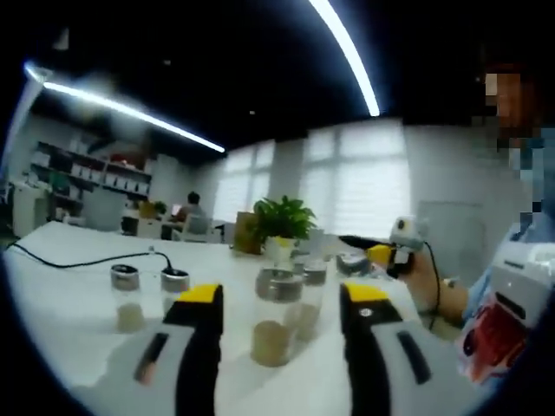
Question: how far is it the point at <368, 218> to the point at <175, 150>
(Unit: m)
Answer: 5.25 m

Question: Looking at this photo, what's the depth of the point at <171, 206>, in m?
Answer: 4.47 m

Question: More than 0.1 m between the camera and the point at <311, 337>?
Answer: yes

